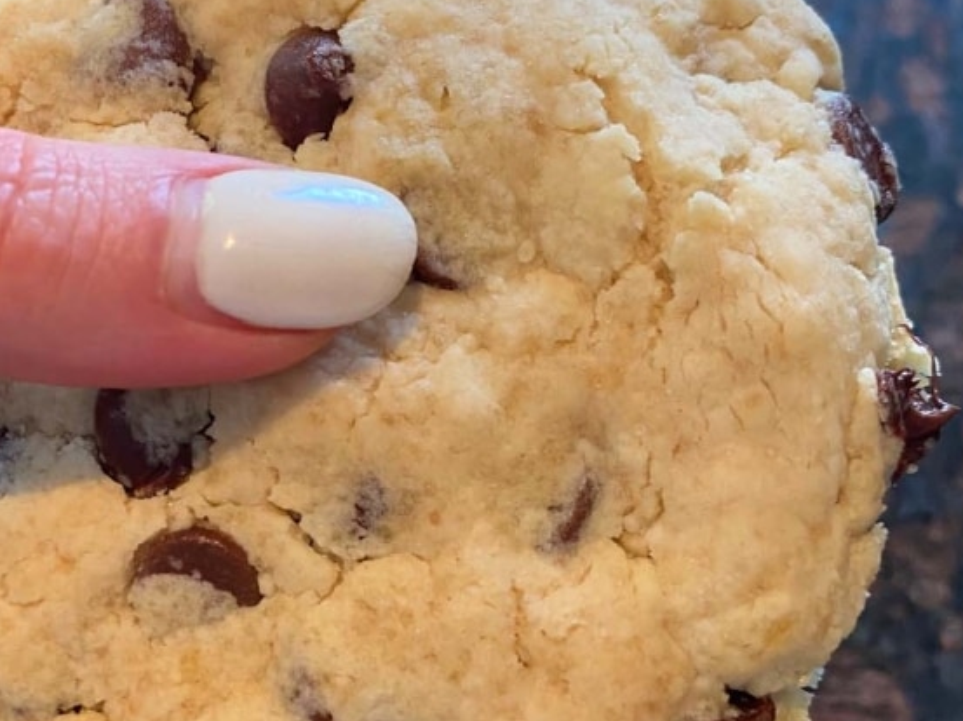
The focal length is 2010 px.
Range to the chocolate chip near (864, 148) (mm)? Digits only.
162
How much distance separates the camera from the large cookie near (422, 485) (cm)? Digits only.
15.2
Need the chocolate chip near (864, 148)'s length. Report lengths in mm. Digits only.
11
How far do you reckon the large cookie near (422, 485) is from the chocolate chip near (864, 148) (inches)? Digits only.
1.8
